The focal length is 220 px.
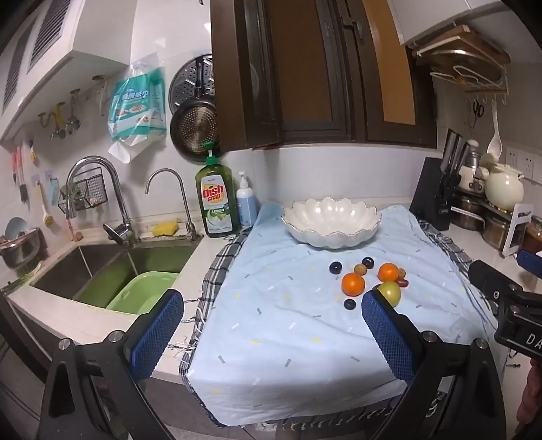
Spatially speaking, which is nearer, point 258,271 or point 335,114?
point 258,271

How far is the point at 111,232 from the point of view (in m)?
0.620

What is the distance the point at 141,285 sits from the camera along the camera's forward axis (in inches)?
26.68

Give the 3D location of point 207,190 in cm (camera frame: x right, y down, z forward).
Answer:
(-18.7, -8.7, 61.0)

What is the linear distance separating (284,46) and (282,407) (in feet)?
3.464

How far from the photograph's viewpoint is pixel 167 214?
774 millimetres

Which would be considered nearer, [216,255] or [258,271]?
[258,271]

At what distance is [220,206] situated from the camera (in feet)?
2.077

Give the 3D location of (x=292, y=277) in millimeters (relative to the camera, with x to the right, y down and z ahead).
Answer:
(44, 121, 442)

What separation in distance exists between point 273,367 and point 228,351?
7.4 centimetres

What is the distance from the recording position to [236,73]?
13.79 inches

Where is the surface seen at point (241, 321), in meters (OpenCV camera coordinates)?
(-0.051, 0.171, 0.334)

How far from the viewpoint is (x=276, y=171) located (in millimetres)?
705

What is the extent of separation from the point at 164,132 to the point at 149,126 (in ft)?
0.231

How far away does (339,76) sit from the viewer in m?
0.687

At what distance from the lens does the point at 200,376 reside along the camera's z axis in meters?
0.234

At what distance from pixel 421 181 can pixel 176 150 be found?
845 millimetres

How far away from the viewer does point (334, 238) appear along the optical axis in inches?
18.61

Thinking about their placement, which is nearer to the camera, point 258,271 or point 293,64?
point 258,271

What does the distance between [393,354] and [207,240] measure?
64.4cm

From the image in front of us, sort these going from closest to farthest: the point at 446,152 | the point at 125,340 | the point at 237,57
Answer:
the point at 125,340, the point at 237,57, the point at 446,152

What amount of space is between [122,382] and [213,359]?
272mm

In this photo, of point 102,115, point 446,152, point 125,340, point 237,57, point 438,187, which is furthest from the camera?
point 102,115
